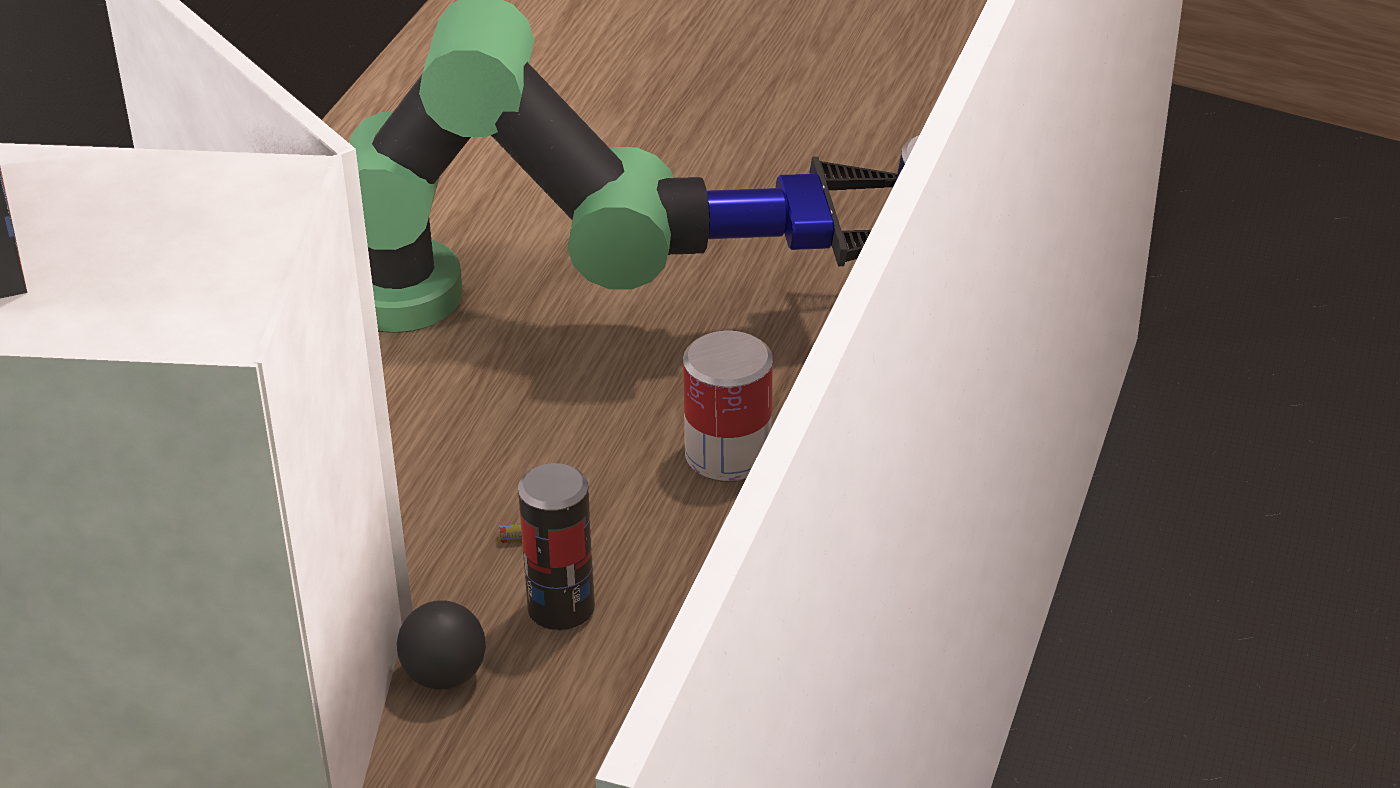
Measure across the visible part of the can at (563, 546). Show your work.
True size: about 5.2 cm
Opposite edges: (523, 548), (591, 545)
Apparent size = sqrt((591 - 523)^2 + (548 - 545)^2) = 68 px
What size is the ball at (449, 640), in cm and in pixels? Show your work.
True size: about 6.5 cm
Opposite edges: (401, 664), (480, 625)
Apparent size = sqrt((480 - 401)^2 + (664 - 625)^2) = 88 px
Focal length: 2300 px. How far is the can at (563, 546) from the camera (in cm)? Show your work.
Distance = focal length * true size / apparent size = 2300 * 5.2 / 68 = 175.9 cm
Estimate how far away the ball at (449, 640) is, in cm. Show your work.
Distance = focal length * true size / apparent size = 2300 * 6.5 / 88 = 169.9 cm
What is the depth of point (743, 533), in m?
1.29
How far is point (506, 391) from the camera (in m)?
2.04
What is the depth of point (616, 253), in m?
1.97
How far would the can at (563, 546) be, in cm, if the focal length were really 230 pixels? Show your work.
Distance = focal length * true size / apparent size = 230 * 5.2 / 68 = 17.6 cm
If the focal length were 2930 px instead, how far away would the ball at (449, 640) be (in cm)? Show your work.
Distance = focal length * true size / apparent size = 2930 * 6.5 / 88 = 216.4 cm
